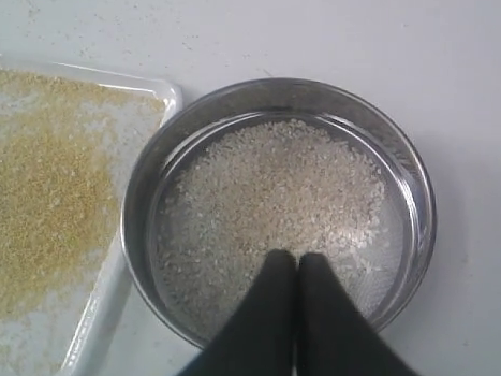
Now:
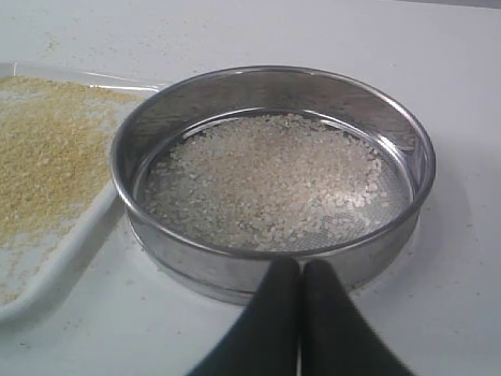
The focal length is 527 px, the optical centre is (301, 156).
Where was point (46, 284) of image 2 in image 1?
[84, 353]
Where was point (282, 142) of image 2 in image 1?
[286, 161]
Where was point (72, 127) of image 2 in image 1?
[74, 148]
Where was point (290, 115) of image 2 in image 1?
[293, 121]
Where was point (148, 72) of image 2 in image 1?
[141, 53]
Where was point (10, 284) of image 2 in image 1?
[52, 352]
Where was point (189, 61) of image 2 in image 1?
[183, 32]
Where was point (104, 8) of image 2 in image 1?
out of view
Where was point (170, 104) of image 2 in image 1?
[170, 139]
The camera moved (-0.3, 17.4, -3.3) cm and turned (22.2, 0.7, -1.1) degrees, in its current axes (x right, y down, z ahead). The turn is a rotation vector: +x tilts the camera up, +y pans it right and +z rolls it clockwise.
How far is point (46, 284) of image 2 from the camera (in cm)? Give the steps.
Same point in image 1: (84, 353)
Lens distortion: small
With the camera's turn undone = (84, 353) rotated by (-22.2, -0.7, 1.1) degrees = (9, 638)
Parallax in y = 638 − 284 = 354 px
Pixels from centre = 638 − 156 = 482 px
Depth = (focal length × move down − pixels from centre × move ahead) ÷ parallax = (527 × 17.4 − 482 × (-3.3)) ÷ 354 = (9169.8 − (-1590.6)) ÷ 354 = 10760.4 ÷ 354 = 30.4 cm
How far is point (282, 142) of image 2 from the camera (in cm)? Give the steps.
Same point in image 1: (286, 161)
Lens distortion: small
With the camera's turn undone = (286, 161) rotated by (-22.2, -0.7, 1.1) degrees = (276, 377)
Parallax in y = 377 − 142 = 235 px
Pixels from centre = 377 − 156 = 221 px
Depth = (focal length × move down − pixels from centre × move ahead) ÷ parallax = (527 × 17.4 − 221 × (-3.3)) ÷ 235 = (9169.8 − (-729.3)) ÷ 235 = 9899.1 ÷ 235 = 42.1 cm
